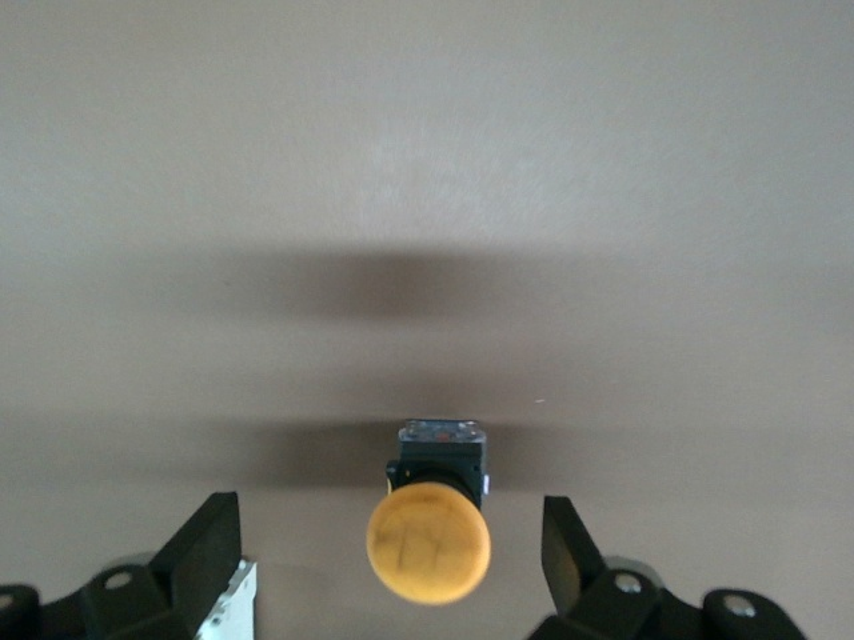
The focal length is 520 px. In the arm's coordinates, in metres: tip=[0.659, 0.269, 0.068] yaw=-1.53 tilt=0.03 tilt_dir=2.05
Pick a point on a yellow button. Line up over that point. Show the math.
Yellow button: at (429, 534)
Spot straight below the gripper: (396, 509)
Error right in the image ≈ 0.010 m
Error up in the image ≈ -0.002 m
Image right, in the arm's axes = (cos(yaw), sin(yaw)) = (cos(-1.53), sin(-1.53)) = (0.041, -0.999)
Image up, in the arm's axes = (-sin(yaw), cos(yaw)) = (0.999, 0.041)
Move = error right * image right + error up * image up = 0.010 * (0.041, -0.999) + (-0.002) * (0.999, 0.041) = (-0.002, -0.010) m
Goal = tip + move = (0.659, 0.269) + (-0.002, -0.010) = (0.657, 0.259) m
Distance to move = sqrt((-0.002)^2 + (-0.010)^2) = 0.010 m
Lined up before moving (within 0.02 m)? 0.010 < 0.02, so yes
